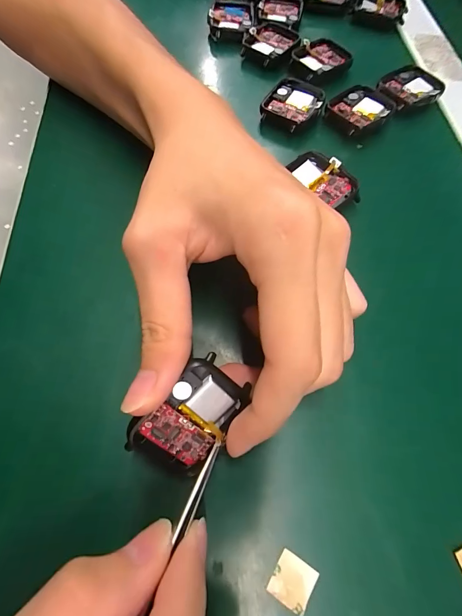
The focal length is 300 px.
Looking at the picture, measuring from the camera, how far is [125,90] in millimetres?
156

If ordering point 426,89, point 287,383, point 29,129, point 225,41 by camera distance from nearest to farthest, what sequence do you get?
point 287,383 → point 426,89 → point 225,41 → point 29,129

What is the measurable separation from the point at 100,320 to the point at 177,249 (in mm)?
68

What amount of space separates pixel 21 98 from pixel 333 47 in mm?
1658

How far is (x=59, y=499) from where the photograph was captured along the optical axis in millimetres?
132

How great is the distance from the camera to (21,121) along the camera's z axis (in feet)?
4.140

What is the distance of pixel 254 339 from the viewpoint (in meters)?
0.145

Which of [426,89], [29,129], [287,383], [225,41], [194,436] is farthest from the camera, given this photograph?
[29,129]

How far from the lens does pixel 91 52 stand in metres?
0.162

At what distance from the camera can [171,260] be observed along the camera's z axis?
0.371ft

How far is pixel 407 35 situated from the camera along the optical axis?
0.270 metres

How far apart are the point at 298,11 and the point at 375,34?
2.92 inches

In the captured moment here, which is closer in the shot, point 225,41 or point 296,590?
point 296,590

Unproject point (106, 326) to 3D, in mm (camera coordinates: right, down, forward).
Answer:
(-64, 9, 154)

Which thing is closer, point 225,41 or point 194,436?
point 194,436

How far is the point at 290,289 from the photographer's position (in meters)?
0.094

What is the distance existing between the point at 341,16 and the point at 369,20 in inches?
1.00

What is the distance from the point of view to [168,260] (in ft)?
0.370

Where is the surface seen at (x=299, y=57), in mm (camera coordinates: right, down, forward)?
(53, -196, 234)

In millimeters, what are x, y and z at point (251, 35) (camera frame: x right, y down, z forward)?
(17, -222, 243)

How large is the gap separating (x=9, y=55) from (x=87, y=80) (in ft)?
5.798

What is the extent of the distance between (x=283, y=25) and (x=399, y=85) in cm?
11.0

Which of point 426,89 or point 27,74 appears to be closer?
point 426,89
